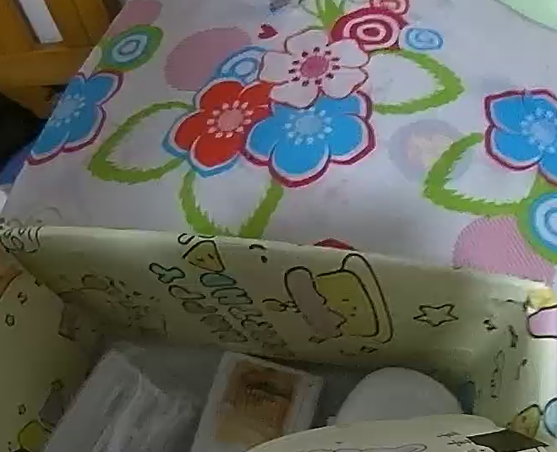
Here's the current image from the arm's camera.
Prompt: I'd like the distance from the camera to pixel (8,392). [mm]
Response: 175mm

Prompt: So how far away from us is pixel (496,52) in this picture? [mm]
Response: 323mm

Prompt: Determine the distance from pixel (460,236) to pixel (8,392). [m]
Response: 0.220m

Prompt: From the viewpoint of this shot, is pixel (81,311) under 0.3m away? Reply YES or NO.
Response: YES

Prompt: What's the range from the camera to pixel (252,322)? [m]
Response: 0.185m

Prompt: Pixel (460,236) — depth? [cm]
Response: 25.3cm

